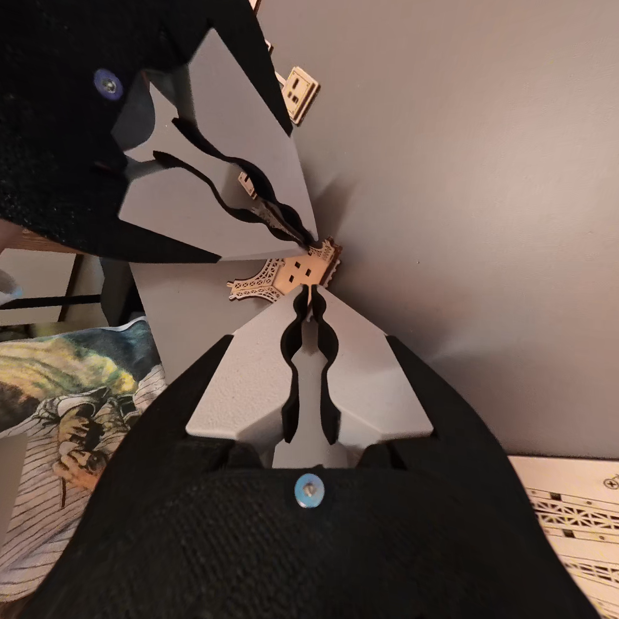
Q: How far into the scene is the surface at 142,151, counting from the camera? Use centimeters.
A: 31.3cm
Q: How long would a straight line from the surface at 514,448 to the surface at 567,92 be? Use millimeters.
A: 145mm
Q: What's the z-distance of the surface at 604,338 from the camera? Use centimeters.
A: 9.7cm
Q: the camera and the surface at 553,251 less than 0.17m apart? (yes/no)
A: Yes
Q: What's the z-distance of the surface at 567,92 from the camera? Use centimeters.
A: 9.8cm
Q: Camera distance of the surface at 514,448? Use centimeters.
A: 11.5cm
